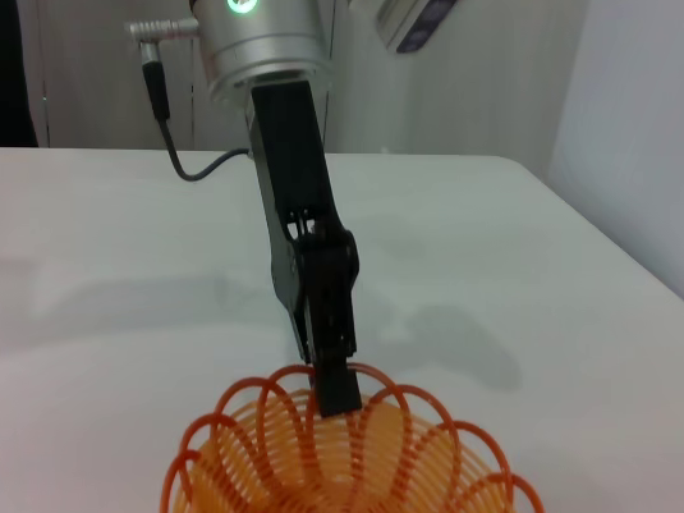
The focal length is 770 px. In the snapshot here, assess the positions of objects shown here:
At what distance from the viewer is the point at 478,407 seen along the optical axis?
47.9 cm

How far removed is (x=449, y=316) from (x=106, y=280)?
0.805 feet

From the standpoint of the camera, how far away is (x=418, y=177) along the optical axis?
2.632ft

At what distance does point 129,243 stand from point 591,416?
35.5 cm

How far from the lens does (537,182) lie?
2.739 ft

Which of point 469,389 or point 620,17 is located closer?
point 469,389

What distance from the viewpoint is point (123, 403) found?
442 millimetres

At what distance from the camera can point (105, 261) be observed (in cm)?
57.1

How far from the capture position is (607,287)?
2.107 ft

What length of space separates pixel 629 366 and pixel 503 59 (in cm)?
56.8

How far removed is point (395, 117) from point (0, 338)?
105.9cm

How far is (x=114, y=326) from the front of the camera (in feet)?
1.651

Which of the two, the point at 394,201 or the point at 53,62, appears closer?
the point at 394,201

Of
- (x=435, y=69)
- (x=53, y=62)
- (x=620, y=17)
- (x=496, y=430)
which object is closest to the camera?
(x=496, y=430)

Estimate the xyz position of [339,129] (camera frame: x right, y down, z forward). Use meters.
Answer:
(-0.006, -0.305, 1.858)

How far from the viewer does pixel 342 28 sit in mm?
1780

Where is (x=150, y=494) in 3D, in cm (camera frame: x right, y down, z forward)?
(-9.4, 11.6, 38.7)

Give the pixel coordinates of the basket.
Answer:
[333, 488]
